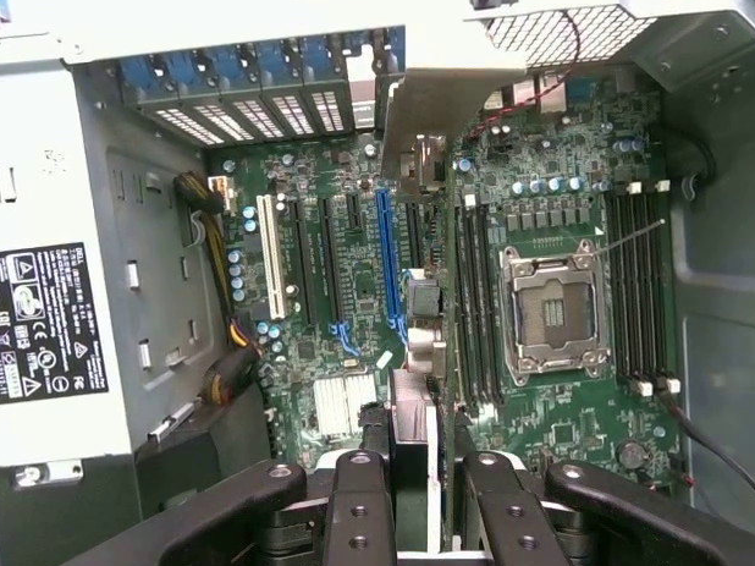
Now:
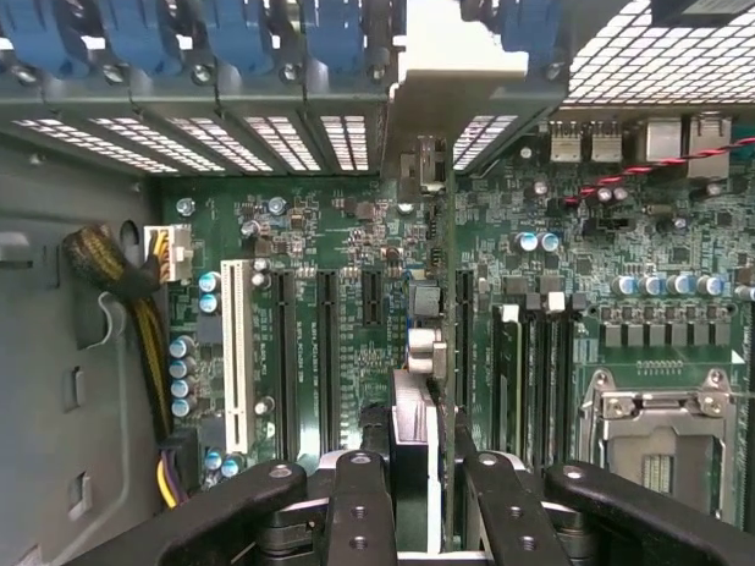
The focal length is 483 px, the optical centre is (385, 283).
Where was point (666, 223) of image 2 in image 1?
[539, 145]
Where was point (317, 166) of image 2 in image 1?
[312, 131]
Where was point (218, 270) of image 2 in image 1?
[254, 204]
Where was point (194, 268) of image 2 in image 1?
[238, 205]
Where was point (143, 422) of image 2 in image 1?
[216, 305]
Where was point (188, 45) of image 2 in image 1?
[245, 64]
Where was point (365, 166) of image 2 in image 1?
[342, 128]
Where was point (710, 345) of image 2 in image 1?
[578, 223]
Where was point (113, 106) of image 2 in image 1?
[210, 98]
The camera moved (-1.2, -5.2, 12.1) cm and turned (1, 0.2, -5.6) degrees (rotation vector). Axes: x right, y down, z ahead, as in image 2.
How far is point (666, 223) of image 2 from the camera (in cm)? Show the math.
In image 1: (539, 145)
Lens distortion: small
Corrected for the turn = (539, 145) rotated by (-1, -0.2, 5.6) degrees = (549, 170)
Disparity in x = 549 - 666 = -117 px
Pixels from centre = 549 - 385 = 164 px
Depth = (focal length * move right - pixels from centre * move ahead) / disparity = (483 * (-1.2) - 164 * 12.1) / (-117) = (-579.6 - 1984.4) / (-117) = -2564 / (-117) = 21.9 cm
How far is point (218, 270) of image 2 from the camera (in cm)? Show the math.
In image 1: (254, 204)
Lens distortion: small
Corrected for the turn = (254, 204) rotated by (-1, -0.2, 5.6) degrees = (260, 200)
Disparity in y = 200 - 270 = -70 px
Pixels from centre = 200 - 283 = -83 px
Depth = (focal length * move down - pixels from centre * move ahead) / disparity = (483 * (-5.2) - (-83) * 12.1) / (-70) = (-2511.6 - (-1004.3)) / (-70) = -1507.3 / (-70) = 21.5 cm
